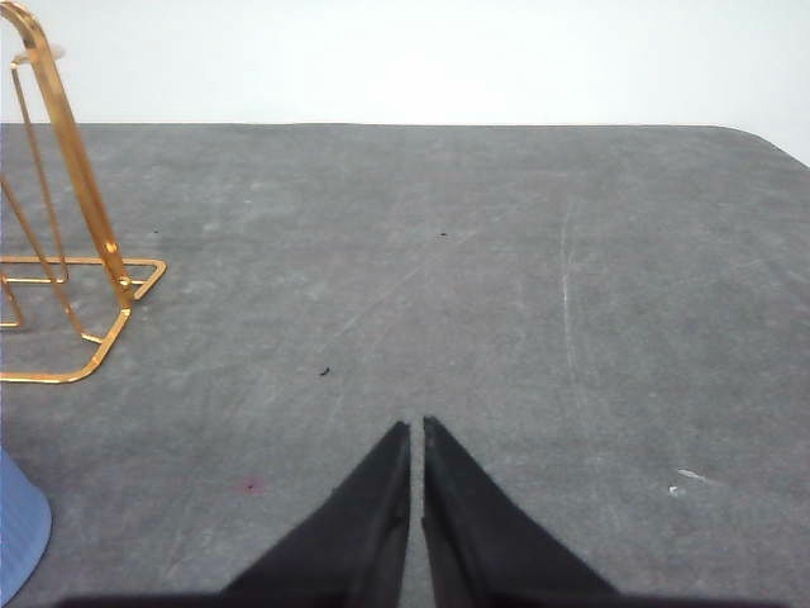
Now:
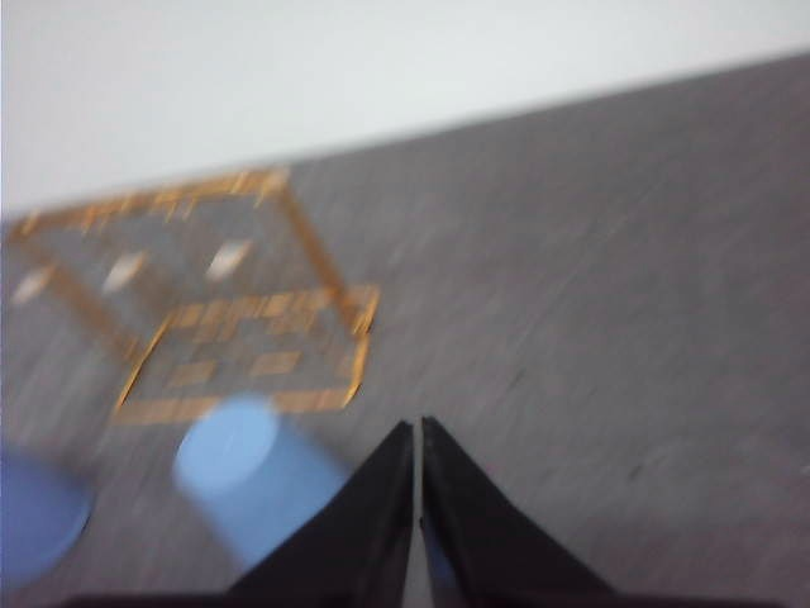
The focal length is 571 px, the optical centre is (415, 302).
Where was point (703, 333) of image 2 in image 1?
[550, 342]
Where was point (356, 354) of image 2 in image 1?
[111, 327]
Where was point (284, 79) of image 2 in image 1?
[113, 32]
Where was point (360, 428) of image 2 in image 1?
[80, 417]
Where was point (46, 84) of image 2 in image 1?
out of view
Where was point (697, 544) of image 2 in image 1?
hidden
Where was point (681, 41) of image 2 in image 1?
[544, 94]
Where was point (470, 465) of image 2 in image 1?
on the gripper
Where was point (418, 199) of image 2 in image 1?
[248, 183]
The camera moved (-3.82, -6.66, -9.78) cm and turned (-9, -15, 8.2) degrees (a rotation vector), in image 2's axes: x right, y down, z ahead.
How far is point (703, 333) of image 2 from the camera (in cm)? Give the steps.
Same point in image 1: (550, 342)
Lens distortion: small
Without the rotation = (550, 342) rotated by (9, 15, -8.2) degrees = (721, 218)
Parallax in y = 218 - 333 = -115 px
Pixels from centre = 218 - 302 = -84 px
Depth = (focal length * move down - pixels from centre * move ahead) / parallax = (571 * (-6.66) - (-84) * (-9.78)) / (-115) = (-3802.86 - 821.52) / (-115) = -4624.38 / (-115) = 40.2 cm
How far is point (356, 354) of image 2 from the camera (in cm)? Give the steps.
Same point in image 1: (111, 327)
Lens distortion: small
Without the rotation = (111, 327) rotated by (9, 15, -8.2) degrees = (282, 268)
Parallax in y = 268 - 354 = -86 px
Pixels from centre = 268 - 302 = -34 px
Depth = (focal length * move down - pixels from centre * move ahead) / parallax = (571 * (-6.66) - (-34) * (-9.78)) / (-86) = (-3802.86 - 332.52) / (-86) = -4135.38 / (-86) = 48.1 cm
